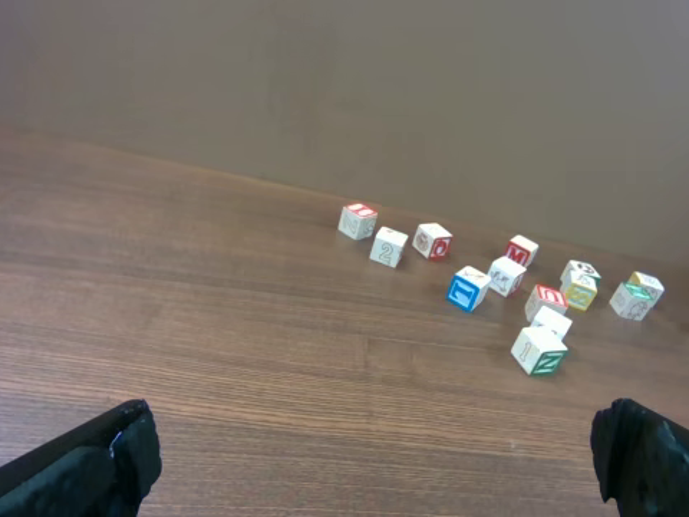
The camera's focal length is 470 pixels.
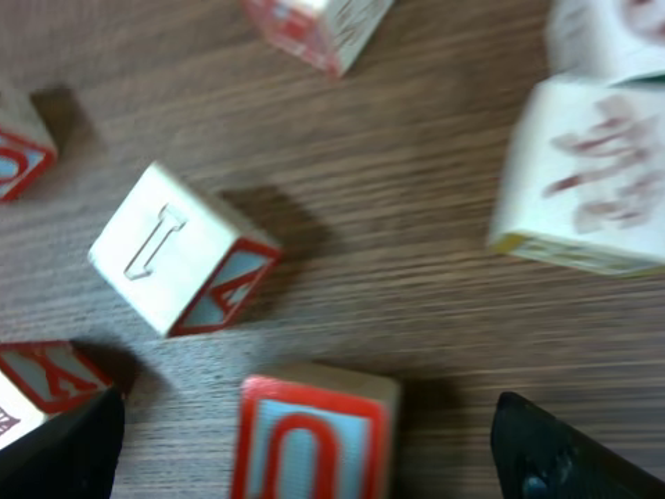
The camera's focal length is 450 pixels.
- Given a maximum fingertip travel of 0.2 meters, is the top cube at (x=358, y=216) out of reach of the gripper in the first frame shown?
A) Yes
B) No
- A)
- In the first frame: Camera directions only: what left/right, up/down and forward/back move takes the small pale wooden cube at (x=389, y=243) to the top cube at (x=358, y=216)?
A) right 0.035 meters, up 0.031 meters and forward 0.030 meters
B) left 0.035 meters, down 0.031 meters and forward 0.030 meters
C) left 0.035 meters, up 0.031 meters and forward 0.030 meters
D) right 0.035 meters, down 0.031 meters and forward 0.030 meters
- C)
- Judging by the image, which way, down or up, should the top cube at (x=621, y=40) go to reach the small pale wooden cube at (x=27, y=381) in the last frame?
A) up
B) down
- B)
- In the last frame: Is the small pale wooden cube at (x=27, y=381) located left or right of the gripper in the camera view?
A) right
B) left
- B)
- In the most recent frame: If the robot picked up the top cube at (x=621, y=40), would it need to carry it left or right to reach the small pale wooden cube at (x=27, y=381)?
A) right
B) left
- B)
